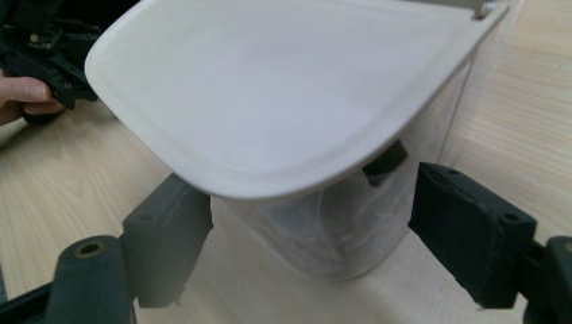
* **the spot at pixel <243, 292> range from camera:** 17.1 centimetres
* **lens-to-spot at pixel <258, 274> distance:** 17.5 centimetres
* **the spot at pixel <548, 73>/the spot at pixel <325, 200> farther from lens:** The spot at pixel <548, 73>
* **range to the spot at pixel <116, 176>:** 25.9 centimetres
* **the spot at pixel <73, 181> or the spot at pixel <329, 254> farther away:** The spot at pixel <73, 181>
